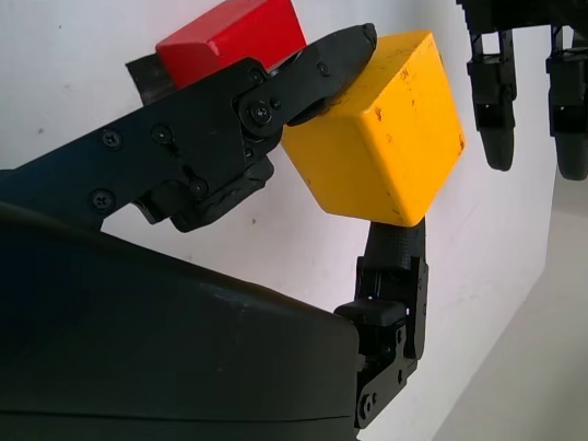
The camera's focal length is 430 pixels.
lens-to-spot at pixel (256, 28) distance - 18.0 cm
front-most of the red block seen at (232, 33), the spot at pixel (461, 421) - the red block seen at (232, 33)
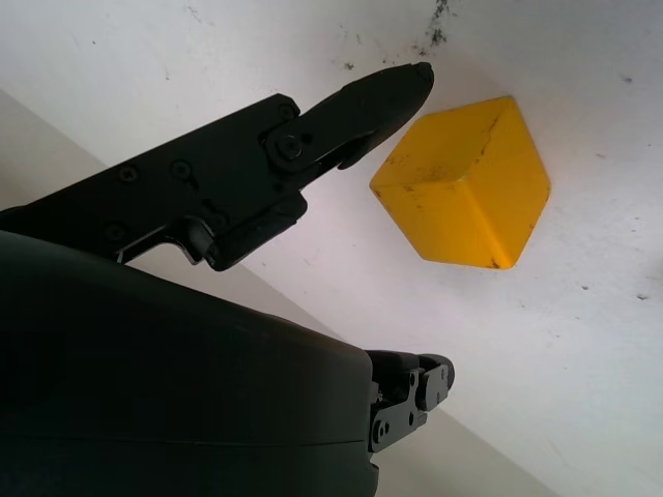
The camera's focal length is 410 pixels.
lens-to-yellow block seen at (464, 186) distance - 13.4 cm
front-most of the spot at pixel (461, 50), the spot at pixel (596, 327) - the spot at pixel (461, 50)
